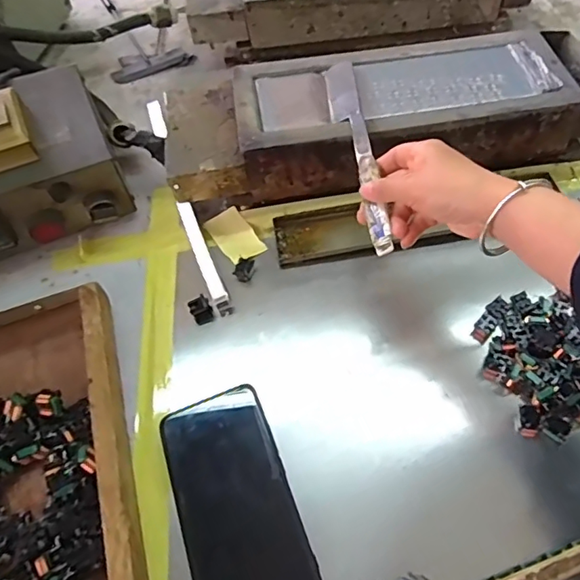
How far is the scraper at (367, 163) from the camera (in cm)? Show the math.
Edges: (334, 64), (383, 256)
Real size ≈ 17.9 cm
Size in pixels = sqrt((383 - 334)^2 + (256 - 64)^2) = 198 px
Focal length ≈ 520 px
Depth = focal length * real size / size in pixels = 520 * 17.9 / 198 = 47.0 cm
